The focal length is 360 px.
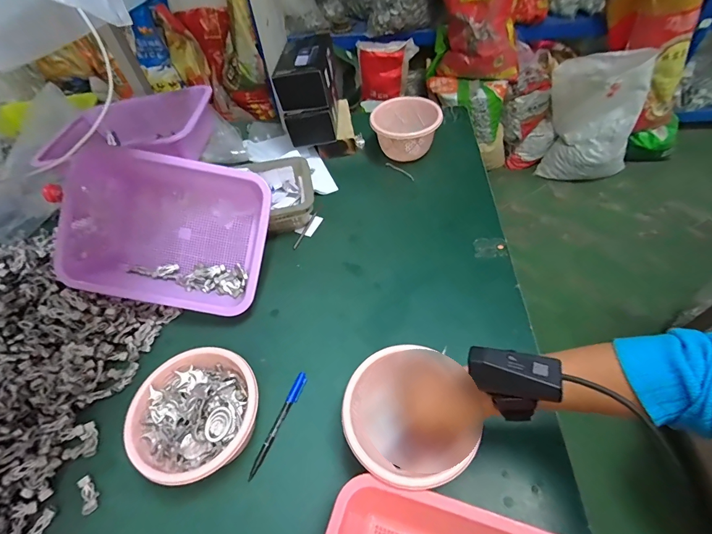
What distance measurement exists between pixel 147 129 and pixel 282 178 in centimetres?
32.2

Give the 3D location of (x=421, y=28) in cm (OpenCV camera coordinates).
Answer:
(30.2, -110.6, 166.1)

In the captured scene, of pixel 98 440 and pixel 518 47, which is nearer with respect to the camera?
pixel 98 440

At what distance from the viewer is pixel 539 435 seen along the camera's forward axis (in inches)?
17.94

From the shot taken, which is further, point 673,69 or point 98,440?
point 673,69

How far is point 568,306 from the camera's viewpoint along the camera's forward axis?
1.280 metres

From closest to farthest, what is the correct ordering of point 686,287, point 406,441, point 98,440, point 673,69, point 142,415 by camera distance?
point 406,441, point 142,415, point 98,440, point 686,287, point 673,69

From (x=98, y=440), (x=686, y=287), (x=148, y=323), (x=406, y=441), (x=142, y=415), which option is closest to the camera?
(x=406, y=441)

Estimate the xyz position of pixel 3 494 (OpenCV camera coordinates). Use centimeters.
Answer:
(-42.3, 27.4, 43.1)

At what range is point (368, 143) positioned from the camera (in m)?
0.833

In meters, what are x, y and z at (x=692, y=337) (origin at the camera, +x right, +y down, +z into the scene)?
(0.258, 0.054, 0.275)

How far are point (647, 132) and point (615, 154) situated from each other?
12.31 inches

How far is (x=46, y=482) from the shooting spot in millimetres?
448

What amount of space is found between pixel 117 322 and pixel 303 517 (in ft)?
1.304

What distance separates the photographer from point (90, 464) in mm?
465

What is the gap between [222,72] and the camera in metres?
1.865

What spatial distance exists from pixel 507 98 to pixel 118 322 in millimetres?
1703

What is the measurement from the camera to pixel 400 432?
1.239 feet

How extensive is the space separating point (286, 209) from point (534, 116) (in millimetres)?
1488

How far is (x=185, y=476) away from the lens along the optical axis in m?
0.384

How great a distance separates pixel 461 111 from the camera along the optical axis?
2.890ft

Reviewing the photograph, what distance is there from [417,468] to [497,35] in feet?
5.412

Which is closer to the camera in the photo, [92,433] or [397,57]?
[92,433]
